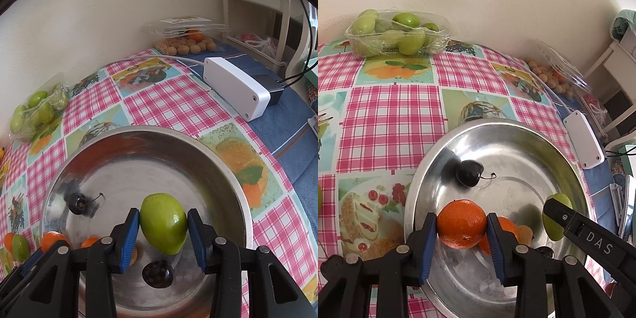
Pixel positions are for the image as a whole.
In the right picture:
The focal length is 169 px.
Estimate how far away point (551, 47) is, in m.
0.31
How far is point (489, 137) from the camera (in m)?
0.18
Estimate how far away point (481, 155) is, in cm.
18.9
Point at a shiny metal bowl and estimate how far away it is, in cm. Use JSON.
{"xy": [504, 131], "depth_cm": 18.7}
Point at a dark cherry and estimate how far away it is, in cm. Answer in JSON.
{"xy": [469, 174], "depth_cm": 16.0}
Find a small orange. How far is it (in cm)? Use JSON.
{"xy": [461, 223], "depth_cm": 10.6}
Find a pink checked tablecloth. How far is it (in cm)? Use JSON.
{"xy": [384, 118], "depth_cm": 17.2}
